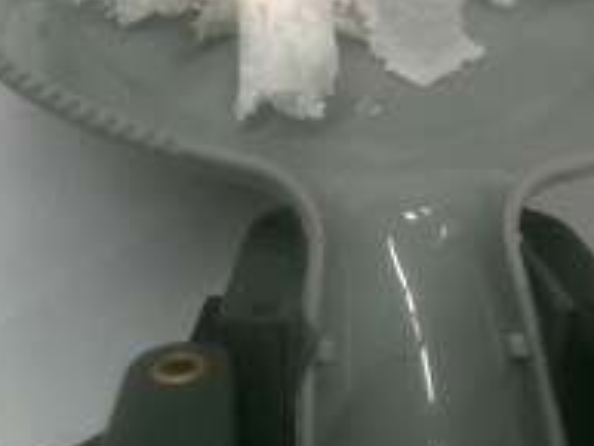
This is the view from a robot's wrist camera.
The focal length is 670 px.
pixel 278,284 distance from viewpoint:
8.3cm
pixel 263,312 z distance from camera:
7.8cm
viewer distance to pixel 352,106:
15.7cm
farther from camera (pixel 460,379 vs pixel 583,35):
Pixel 583,35
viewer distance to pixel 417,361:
8.2cm
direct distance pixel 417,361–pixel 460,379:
0.6cm
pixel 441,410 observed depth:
7.8cm
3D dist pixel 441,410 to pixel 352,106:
9.3cm
